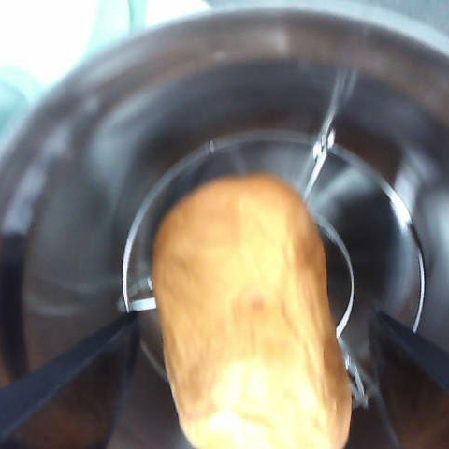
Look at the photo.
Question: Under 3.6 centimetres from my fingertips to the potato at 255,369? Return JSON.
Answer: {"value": true}

